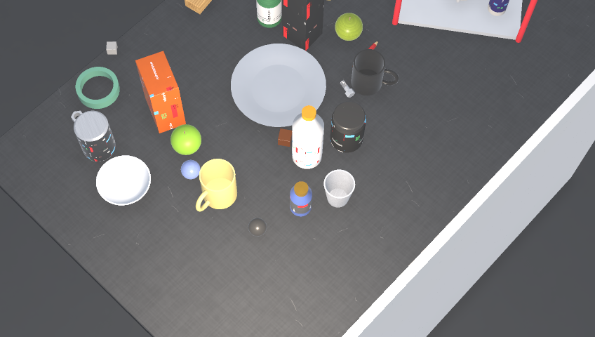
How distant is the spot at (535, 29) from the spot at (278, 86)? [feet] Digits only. 2.1
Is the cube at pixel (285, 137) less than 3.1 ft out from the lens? no
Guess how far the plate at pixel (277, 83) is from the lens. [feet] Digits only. 7.5
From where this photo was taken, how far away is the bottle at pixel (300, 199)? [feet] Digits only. 6.9
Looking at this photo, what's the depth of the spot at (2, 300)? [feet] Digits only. 9.7
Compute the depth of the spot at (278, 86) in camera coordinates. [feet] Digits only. 7.5
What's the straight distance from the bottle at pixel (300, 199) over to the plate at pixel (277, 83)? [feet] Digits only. 1.1
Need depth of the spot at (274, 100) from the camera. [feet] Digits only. 7.5
